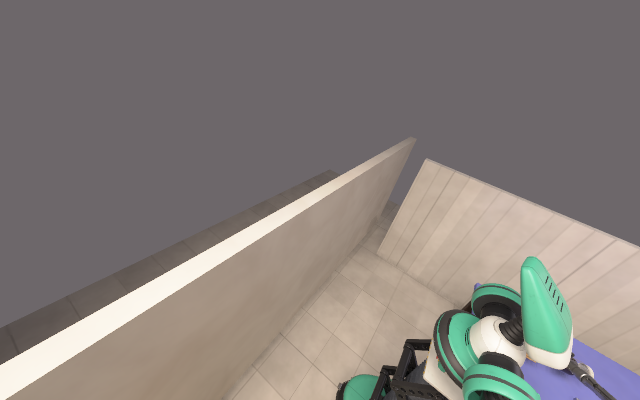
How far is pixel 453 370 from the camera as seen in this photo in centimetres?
81.2

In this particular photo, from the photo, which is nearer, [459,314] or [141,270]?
[459,314]

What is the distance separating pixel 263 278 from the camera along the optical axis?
3.755 feet

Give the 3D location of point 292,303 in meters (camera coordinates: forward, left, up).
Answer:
(1.820, 0.218, -0.821)

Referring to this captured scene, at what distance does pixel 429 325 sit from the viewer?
2.30 metres

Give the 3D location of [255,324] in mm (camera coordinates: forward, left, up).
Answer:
(1368, 385, -743)

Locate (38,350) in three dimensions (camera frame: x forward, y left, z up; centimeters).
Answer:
(51.1, 62.7, -33.5)

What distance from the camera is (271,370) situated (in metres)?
1.71

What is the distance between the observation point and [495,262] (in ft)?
7.24

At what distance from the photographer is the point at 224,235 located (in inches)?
104.79

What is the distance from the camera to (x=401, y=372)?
1.10 metres

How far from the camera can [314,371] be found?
176.1 cm

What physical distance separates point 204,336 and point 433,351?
978 millimetres

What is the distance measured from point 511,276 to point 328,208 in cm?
202.5

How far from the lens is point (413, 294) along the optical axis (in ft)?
8.44

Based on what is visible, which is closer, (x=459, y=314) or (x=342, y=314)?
(x=459, y=314)

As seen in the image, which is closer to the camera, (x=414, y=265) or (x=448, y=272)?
(x=448, y=272)

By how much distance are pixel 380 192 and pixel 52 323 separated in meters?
2.93

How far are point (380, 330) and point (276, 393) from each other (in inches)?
40.65

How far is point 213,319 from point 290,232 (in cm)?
48.2

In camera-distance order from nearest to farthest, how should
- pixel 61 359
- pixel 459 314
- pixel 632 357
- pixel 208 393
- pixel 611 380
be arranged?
pixel 61 359 → pixel 459 314 → pixel 208 393 → pixel 611 380 → pixel 632 357

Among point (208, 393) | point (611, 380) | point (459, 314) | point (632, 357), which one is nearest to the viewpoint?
point (459, 314)

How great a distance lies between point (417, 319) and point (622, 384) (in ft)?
4.16
